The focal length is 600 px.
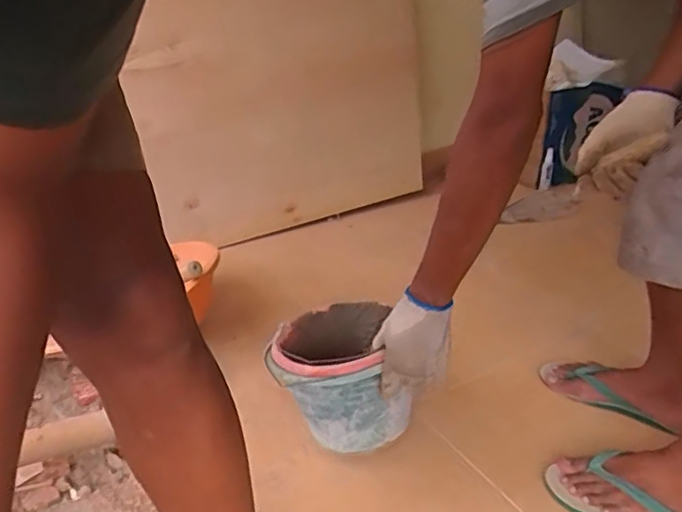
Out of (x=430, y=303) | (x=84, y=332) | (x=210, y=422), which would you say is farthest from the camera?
(x=430, y=303)

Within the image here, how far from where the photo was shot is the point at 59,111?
260mm

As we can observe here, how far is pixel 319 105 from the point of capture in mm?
1825

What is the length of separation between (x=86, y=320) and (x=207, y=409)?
15.4 cm

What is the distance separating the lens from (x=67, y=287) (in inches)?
17.45

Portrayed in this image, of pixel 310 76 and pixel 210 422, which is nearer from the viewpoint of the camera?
pixel 210 422

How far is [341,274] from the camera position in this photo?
1.631 m

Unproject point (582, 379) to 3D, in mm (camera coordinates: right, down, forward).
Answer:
(442, 226, 1101)

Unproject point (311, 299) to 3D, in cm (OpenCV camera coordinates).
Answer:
(-7.7, 11.3, 156.0)

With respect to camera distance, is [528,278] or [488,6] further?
[528,278]

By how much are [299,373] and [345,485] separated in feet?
0.700

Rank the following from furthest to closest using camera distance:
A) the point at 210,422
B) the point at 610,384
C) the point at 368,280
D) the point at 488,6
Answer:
the point at 368,280
the point at 610,384
the point at 488,6
the point at 210,422

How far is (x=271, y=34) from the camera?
1660mm

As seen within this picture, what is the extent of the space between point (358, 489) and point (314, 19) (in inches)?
49.08

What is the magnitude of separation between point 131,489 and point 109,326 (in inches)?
26.62

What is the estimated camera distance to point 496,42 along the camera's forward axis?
67.9cm

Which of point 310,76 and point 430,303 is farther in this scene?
point 310,76

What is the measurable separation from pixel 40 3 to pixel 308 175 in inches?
62.58

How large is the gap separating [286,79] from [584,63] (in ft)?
3.097

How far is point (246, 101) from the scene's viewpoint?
5.665 ft

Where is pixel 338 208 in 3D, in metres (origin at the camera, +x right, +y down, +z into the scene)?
(-0.007, -0.144, 1.827)

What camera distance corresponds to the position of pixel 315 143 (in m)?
1.832

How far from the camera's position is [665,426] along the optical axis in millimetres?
998
